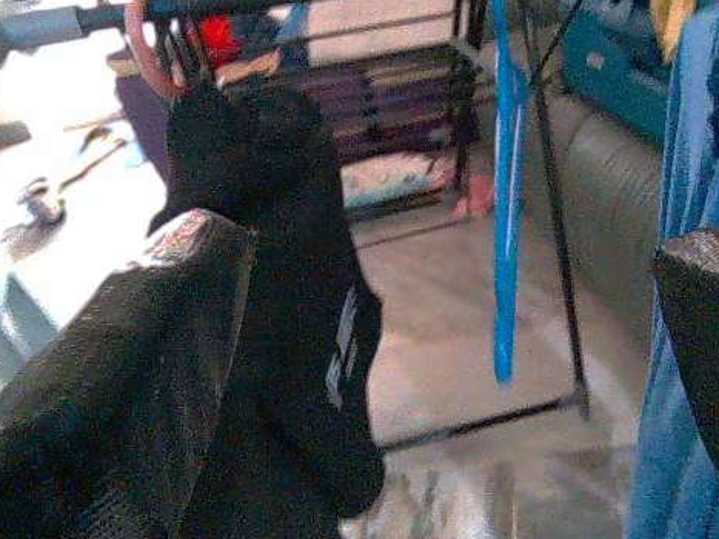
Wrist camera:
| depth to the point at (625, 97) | 35.3 inches. |
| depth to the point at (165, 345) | 2.8 inches. |
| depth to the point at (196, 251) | 3.2 inches. |
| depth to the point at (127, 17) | 12.0 inches. |
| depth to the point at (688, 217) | 17.7 inches. |
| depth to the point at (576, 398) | 41.7 inches. |
